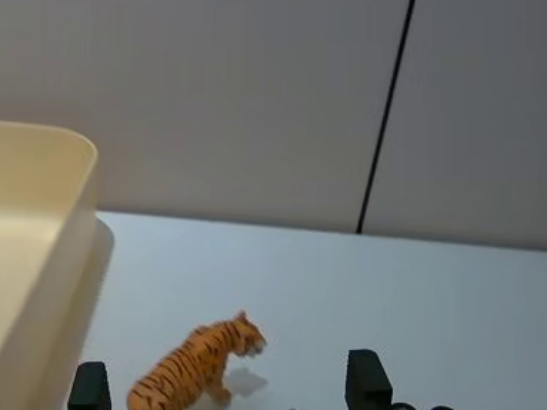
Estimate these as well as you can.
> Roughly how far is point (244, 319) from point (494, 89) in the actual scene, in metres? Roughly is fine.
About 0.28 m, straight-line.
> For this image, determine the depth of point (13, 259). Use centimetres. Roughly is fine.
Around 40 cm.
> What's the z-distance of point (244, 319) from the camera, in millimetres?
The camera is 302 mm from point (244, 319).
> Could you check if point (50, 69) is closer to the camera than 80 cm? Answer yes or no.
yes
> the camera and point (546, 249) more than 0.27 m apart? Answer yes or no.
yes
